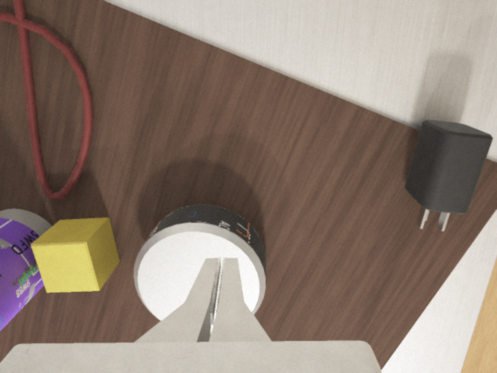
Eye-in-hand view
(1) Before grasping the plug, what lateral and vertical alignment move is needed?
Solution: 11.3 cm to the right, then 1.5 cm up
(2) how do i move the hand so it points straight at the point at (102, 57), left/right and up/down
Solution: 7.8 cm to the left, then 7.1 cm up
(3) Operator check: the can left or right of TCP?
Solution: Left
